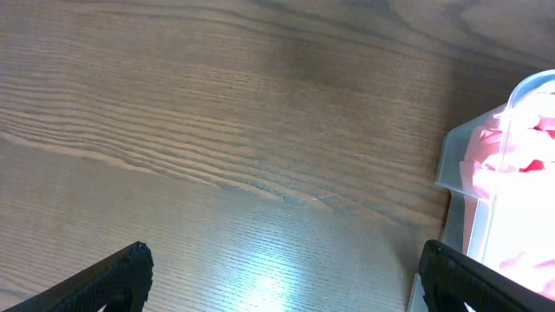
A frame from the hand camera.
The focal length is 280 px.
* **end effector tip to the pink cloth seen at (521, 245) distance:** 0.240 m
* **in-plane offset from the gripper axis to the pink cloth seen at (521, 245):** 0.197 m right, 0.092 m down
